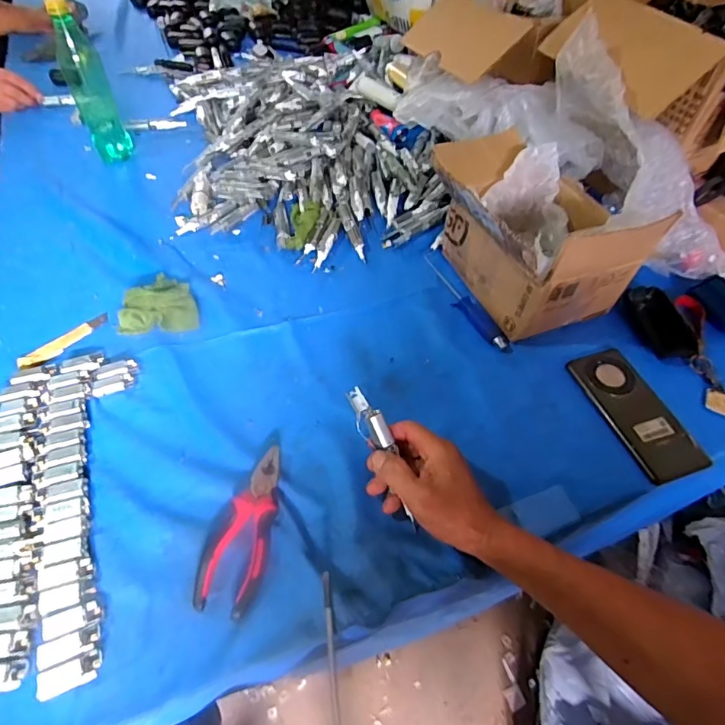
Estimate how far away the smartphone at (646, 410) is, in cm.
55.3
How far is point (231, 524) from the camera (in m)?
0.452
